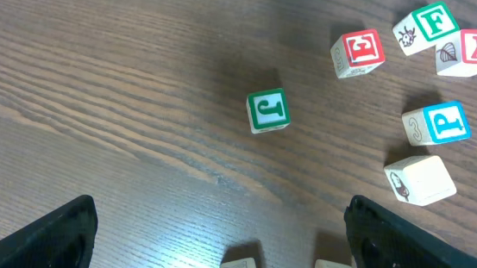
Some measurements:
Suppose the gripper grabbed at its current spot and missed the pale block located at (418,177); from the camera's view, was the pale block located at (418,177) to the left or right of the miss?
Right

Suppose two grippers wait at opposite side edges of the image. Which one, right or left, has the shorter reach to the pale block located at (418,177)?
Right

